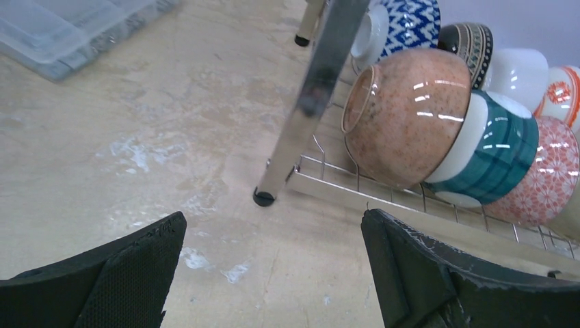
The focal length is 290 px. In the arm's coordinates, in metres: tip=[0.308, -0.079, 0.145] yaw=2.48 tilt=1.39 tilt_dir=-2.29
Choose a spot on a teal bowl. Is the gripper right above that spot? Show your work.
Teal bowl: at (499, 154)
Where the gripper would land: (241, 271)
Error right in the image ~ 0.187 m
Error up in the image ~ 0.077 m
Image right, in the arm's axes = (cos(yaw), sin(yaw)) = (cos(2.48), sin(2.48)) = (-0.789, 0.614)
Image up, in the arm's axes = (-sin(yaw), cos(yaw)) = (-0.614, -0.789)
Move = error right * image right + error up * image up = 0.187 * (-0.789, 0.614) + 0.077 * (-0.614, -0.789) = (-0.195, 0.054) m
New position = tip + move = (0.308, -0.079) + (-0.195, 0.054) = (0.113, -0.025) m
Length of the move = sqrt((-0.195)**2 + 0.054**2) = 0.202 m
Lined up (within 0.02 m)? 0.202 >= 0.02, so no
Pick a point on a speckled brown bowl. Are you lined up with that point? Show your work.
Speckled brown bowl: at (410, 116)
Where the gripper would land: (241, 271)
Error right in the image ~ 0.097 m
Error up in the image ~ 0.088 m
Image right, in the arm's axes = (cos(yaw), sin(yaw)) = (cos(2.48), sin(2.48)) = (-0.789, 0.614)
Image up, in the arm's axes = (-sin(yaw), cos(yaw)) = (-0.614, -0.789)
Move = error right * image right + error up * image up = 0.097 * (-0.789, 0.614) + 0.088 * (-0.614, -0.789) = (-0.131, -0.010) m
New position = tip + move = (0.308, -0.079) + (-0.131, -0.010) = (0.177, -0.089) m
Length of the move = sqrt((-0.131)**2 + (-0.010)**2) = 0.131 m
Lined up (within 0.02 m)? 0.131 >= 0.02, so no
